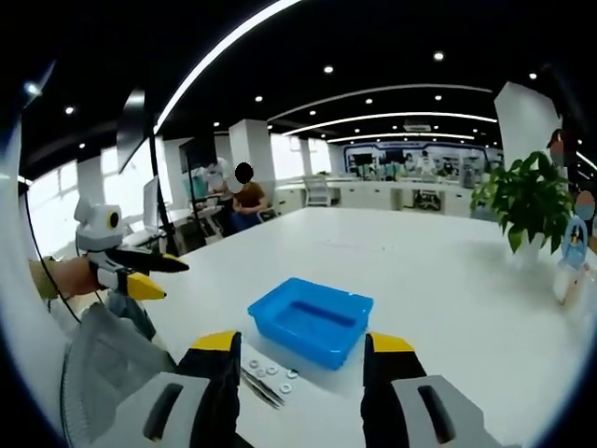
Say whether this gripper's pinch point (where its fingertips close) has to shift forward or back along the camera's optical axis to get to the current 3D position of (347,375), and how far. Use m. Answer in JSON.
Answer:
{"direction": "forward", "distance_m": 0.084}

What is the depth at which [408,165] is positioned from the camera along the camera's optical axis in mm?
4672

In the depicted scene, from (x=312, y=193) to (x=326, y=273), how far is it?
9.313ft

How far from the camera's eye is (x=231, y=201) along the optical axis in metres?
2.35

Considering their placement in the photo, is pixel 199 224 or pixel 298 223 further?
pixel 199 224

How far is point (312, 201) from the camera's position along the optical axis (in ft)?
10.62

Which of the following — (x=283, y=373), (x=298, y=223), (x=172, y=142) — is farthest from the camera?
(x=172, y=142)

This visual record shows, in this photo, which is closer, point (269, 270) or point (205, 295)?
point (205, 295)

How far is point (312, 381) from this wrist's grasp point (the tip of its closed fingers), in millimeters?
150

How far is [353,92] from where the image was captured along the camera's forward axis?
2.86m

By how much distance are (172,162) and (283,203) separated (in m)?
2.73

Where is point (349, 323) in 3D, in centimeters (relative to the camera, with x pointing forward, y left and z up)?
(30.3, -8.1, -14.3)

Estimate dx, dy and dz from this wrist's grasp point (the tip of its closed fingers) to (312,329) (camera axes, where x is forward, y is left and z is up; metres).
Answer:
(0.176, -0.015, -0.089)

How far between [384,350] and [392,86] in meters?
4.00

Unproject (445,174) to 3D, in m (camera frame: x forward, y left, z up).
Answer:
(4.110, -3.939, 1.770)

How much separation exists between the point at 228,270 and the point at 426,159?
225.17 inches

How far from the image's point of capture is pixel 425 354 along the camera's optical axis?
0.681 ft

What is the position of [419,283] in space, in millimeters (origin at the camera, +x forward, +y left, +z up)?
(377, -264, -100)

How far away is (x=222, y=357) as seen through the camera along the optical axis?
0.07 meters

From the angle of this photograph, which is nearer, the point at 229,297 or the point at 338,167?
the point at 229,297

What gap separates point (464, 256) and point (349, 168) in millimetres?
5643

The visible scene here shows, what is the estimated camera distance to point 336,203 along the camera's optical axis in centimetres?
316.5

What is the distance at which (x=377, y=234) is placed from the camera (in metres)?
0.70

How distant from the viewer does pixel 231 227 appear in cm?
221.5

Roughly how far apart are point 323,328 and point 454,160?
6.41 meters

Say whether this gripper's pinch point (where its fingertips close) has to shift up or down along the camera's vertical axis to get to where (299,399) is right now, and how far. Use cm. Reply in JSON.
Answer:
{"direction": "down", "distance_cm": 13.5}

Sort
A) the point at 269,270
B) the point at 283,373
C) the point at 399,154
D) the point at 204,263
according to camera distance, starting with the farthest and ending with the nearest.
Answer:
the point at 399,154 → the point at 204,263 → the point at 269,270 → the point at 283,373
